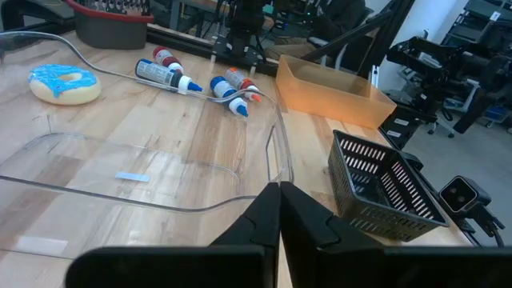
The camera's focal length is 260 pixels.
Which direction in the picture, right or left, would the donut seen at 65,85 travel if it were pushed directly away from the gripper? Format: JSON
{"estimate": "left"}
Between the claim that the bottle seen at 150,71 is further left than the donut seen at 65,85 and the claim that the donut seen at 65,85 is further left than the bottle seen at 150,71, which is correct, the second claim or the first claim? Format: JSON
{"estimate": "the second claim"}
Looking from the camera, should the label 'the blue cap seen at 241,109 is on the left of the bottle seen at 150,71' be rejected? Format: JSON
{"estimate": "yes"}
